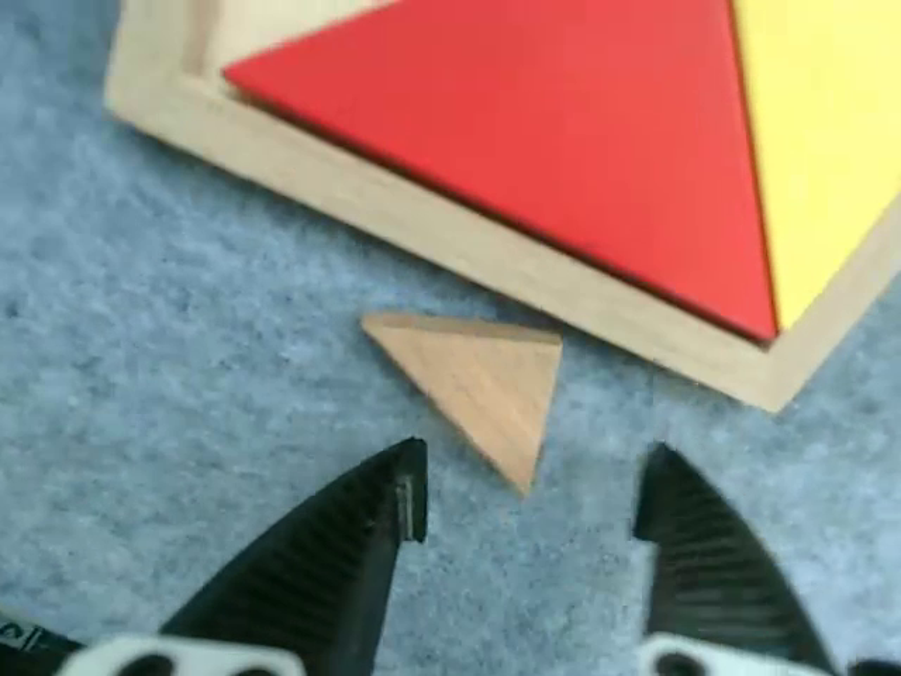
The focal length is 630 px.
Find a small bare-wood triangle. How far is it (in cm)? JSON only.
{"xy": [479, 372], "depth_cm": 10.9}
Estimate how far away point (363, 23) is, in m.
0.086
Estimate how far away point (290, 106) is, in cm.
9.1
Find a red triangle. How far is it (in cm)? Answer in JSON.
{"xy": [535, 127], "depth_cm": 9.1}
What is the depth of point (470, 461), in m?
0.129
